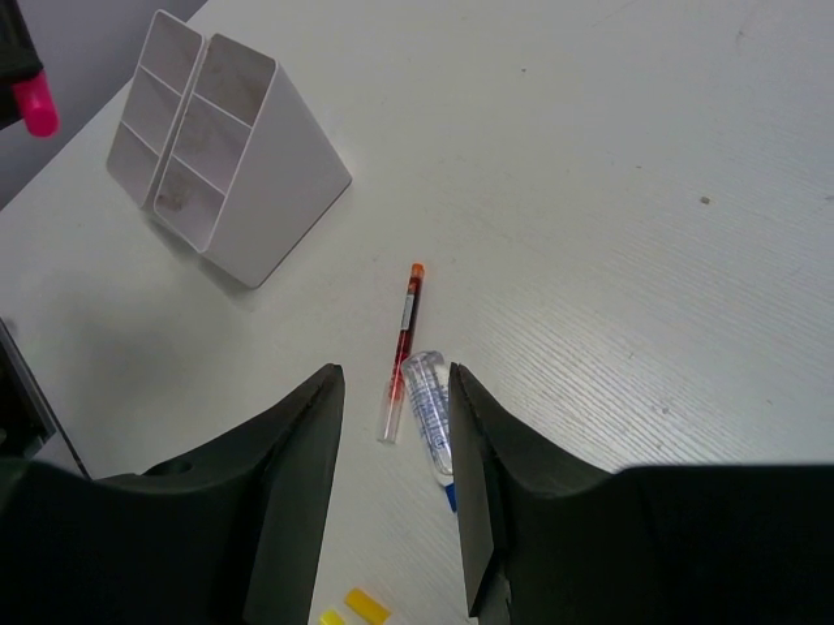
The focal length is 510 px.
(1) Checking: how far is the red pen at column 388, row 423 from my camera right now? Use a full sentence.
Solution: The red pen at column 388, row 423 has a depth from the camera of 14.6 inches.
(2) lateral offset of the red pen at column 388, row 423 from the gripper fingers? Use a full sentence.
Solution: The TCP must translate sideways to align with the red pen at column 388, row 423, by 0.6 inches to the left.
